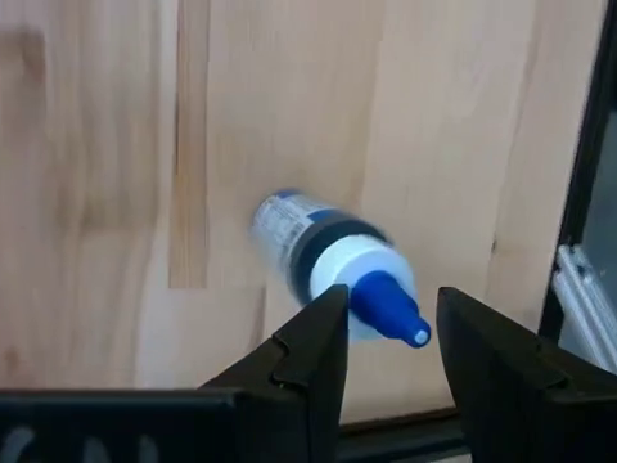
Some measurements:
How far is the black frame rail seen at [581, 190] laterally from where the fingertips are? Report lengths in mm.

right by 133 mm

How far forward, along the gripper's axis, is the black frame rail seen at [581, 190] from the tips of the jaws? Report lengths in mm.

169 mm

